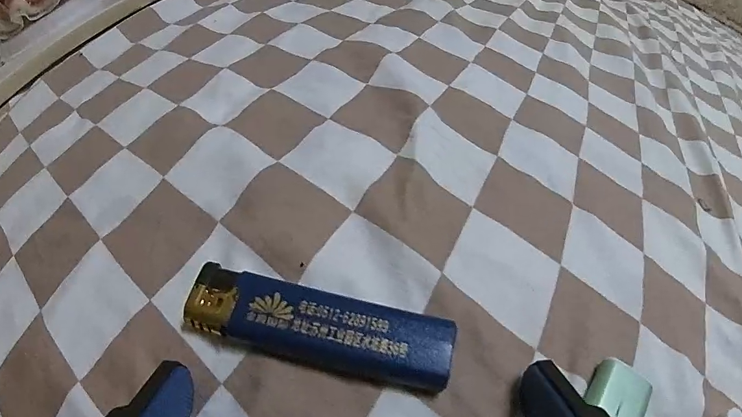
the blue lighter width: 22 millimeters
